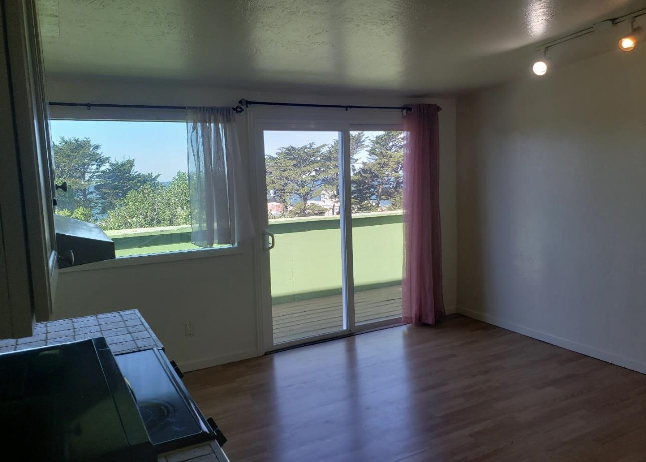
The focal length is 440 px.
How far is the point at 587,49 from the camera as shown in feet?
9.70

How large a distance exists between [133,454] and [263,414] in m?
2.14

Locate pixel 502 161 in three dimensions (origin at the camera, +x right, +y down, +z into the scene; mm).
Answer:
(1661, -646, 4051)

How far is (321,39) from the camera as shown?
2375 mm

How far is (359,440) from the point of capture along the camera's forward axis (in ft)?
8.15

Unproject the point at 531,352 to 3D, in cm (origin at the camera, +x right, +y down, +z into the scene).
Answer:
(172, 100, 362)

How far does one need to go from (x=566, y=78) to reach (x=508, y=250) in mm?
1530

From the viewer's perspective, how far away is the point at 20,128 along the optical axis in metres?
0.63

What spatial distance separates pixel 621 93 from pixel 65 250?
350cm

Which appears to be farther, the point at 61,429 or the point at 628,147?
the point at 628,147

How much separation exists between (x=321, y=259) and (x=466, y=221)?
1.62 m

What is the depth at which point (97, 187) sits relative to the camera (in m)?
3.16

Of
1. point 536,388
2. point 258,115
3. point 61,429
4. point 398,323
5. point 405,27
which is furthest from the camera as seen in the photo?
point 398,323

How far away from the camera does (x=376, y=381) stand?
3213 mm

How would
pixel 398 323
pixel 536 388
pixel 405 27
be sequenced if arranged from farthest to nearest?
pixel 398 323 → pixel 536 388 → pixel 405 27

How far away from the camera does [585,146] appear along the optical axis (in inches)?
131

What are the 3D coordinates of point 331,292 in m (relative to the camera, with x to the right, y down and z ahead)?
(0.08, 0.59, 4.17)

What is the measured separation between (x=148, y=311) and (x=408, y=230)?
96.5 inches

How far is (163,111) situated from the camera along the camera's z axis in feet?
10.8

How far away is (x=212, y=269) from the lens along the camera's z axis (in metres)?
3.56

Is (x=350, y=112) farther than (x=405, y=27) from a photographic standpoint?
Yes

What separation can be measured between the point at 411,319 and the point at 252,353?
164cm

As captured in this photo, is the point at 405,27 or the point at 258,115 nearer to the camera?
the point at 405,27
